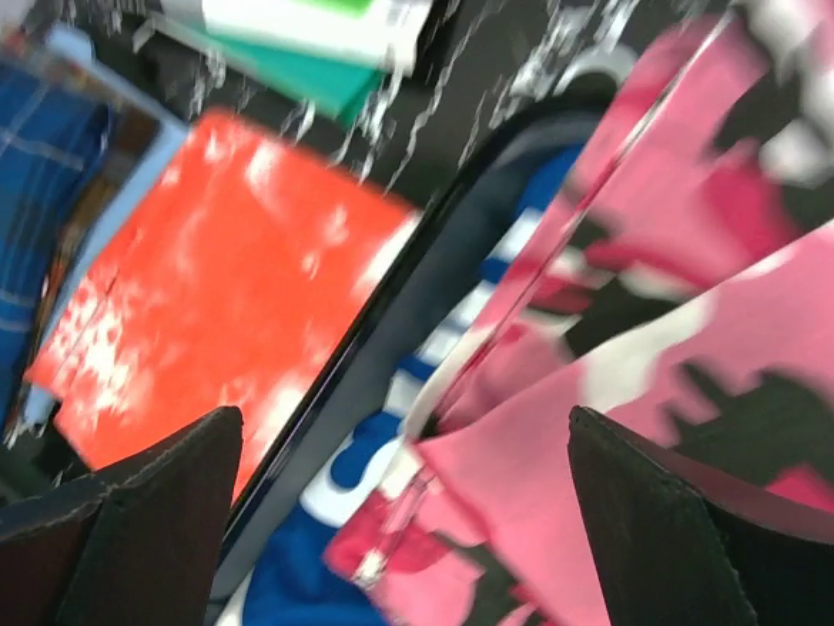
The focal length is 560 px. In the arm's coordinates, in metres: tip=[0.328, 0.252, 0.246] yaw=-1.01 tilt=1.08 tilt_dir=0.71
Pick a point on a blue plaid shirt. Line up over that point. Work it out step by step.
Blue plaid shirt: pixel (26, 139)
Where the gripper would land: (460, 433)
Gap right in the picture ≈ -0.322 m
Gap up in the picture ≈ 0.217 m
Picture right, in the arm's axes = (cos(yaw), sin(yaw)) = (cos(-1.01), sin(-1.01)) = (0.532, -0.847)
Picture up, in the arm's axes = (-sin(yaw), cos(yaw)) = (0.847, 0.532)
Move = gap right × picture right + gap up × picture up = -0.322 × (0.532, -0.847) + 0.217 × (0.847, 0.532) = (0.012, 0.388) m
Target = tip + move = (0.328, 0.252) + (0.012, 0.388) = (0.340, 0.640) m
Distance to move = √(0.012² + 0.388²) = 0.388 m
Lined up before moving (within 0.02 m)? 0.388 ≥ 0.02, so no
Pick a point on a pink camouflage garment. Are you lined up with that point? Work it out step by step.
Pink camouflage garment: pixel (720, 362)
Where the gripper would land: (460, 433)
Gap right in the picture ≈ 0.097 m
Gap up in the picture ≈ 0.022 m
Picture right, in the arm's axes = (cos(yaw), sin(yaw)) = (cos(-1.01), sin(-1.01)) = (0.532, -0.847)
Picture up, in the arm's axes = (-sin(yaw), cos(yaw)) = (0.847, 0.532)
Move = gap right × picture right + gap up × picture up = 0.097 × (0.532, -0.847) + 0.022 × (0.847, 0.532) = (0.070, -0.070) m
Target = tip + move = (0.328, 0.252) + (0.070, -0.070) = (0.398, 0.182) m
Distance to move = √(0.070² + (-0.070)²) = 0.099 m
Lined up (within 0.02 m)? 0.099 ≥ 0.02, so no
